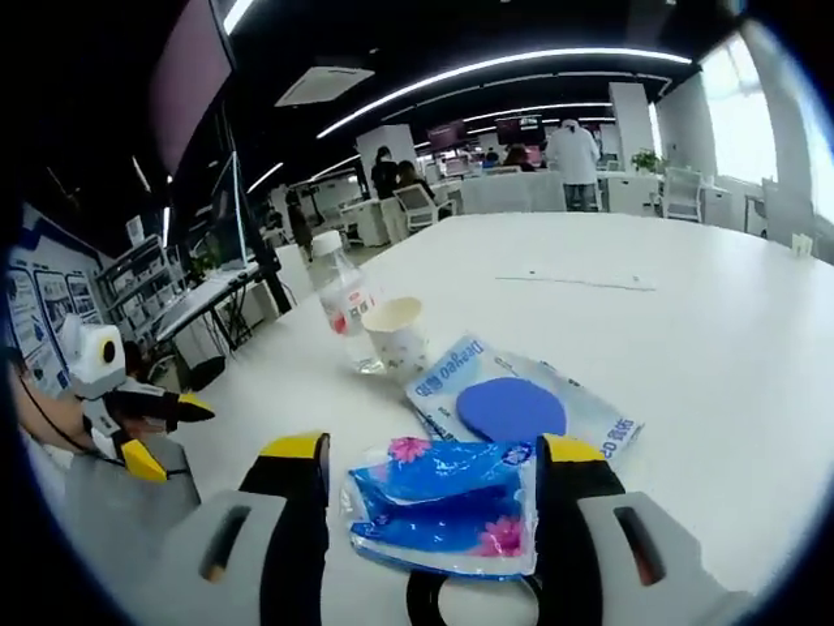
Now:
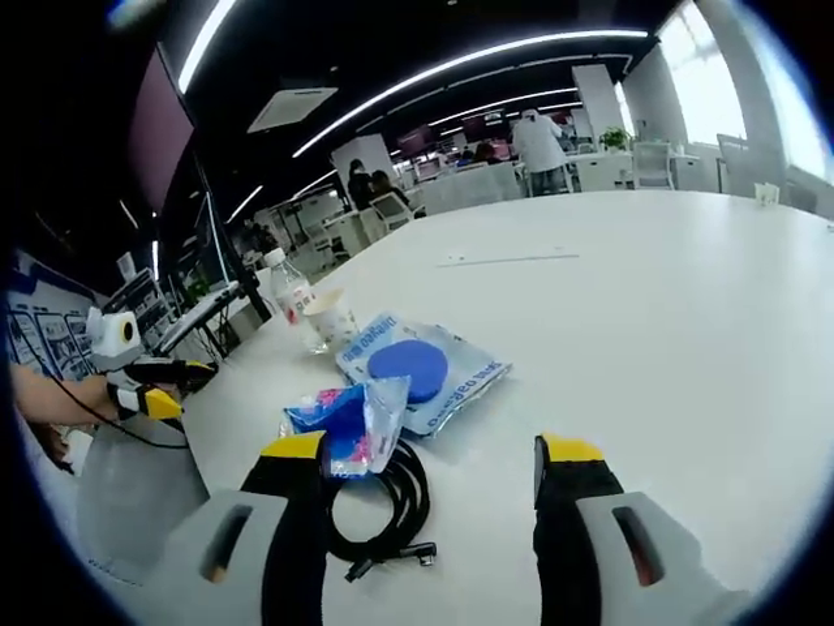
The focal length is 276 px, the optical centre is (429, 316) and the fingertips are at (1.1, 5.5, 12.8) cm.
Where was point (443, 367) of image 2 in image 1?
[561, 417]
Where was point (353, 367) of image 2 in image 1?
[435, 407]
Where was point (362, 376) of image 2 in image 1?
[451, 422]
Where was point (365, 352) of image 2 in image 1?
[446, 386]
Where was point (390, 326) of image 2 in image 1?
[475, 353]
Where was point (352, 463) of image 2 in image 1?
[480, 559]
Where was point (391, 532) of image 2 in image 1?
out of view
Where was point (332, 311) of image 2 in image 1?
[407, 330]
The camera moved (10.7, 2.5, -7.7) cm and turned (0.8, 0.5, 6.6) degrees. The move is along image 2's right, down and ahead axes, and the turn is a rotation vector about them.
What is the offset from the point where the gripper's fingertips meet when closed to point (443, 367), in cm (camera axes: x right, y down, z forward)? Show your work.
Same point in image 1: (561, 417)
Lens distortion: too large to triangulate
Estimated depth ≈ 28.0 cm
Right of the camera = (x - centre x) × depth / focal length = (443 - 429) × 28.0 / 276 = 1.4 cm
Down from the camera = (y - centre y) × depth / focal length = (367 - 316) × 28.0 / 276 = 5.2 cm
Offset = (right, down, depth) - fingertips = (1.4, 5.2, 28.0) - (1.1, 5.5, 12.8) = (0.3, -0.3, 15.2) cm
Between the fingers? no
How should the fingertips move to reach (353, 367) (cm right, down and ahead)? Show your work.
Same point in image 1: (435, 407)
Lens distortion: small
With the camera's turn undone = (435, 407) rotated by (-0.8, -0.5, -6.6) degrees = (443, 410)
Disparity in x = 443 - 353 = 90 px
Pixels from centre = 443 - 429 = 14 px
Depth = (focal length × move right - pixels from centre × move ahead) / disparity = (276 × 10.7 - 14 × (-7.7)) / 90 = (2953.2 - (-107.8)) / 90 = 3061 / 90 = 34.0 cm
Right of the camera ≈ -9.7 cm
Down from the camera ≈ 6.4 cm
Offset = (right, down, depth) - fingertips = (-9.7, 6.4, 34.0) - (1.1, 5.5, 12.8) = (-10.8, 0.9, 21.2) cm
Between the fingers? no
